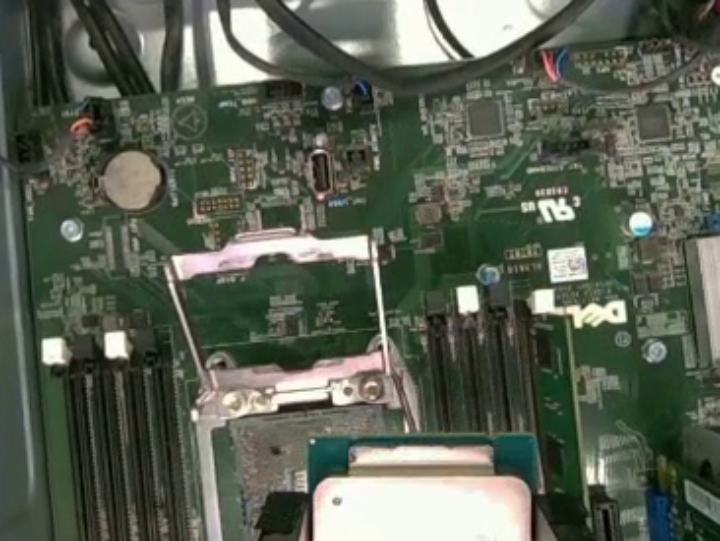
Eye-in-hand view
Need depth of the green board at (616, 191) from the camera. Use cm. Round it.
Answer: 27cm
depth of the spot at (105, 280)
Use cm. Round it.
Answer: 27cm
From the camera, how far is the spot at (250, 445) in cm? Round it.
Answer: 27cm
what is distance of the spot at (681, 296) to the camera
Use cm. Round it.
Answer: 27cm
If I'm looking through this camera, how far away is the spot at (689, 130) in cm? Round it.
Answer: 27cm
the depth at the spot at (602, 91) in cm? Round it.
Answer: 27cm
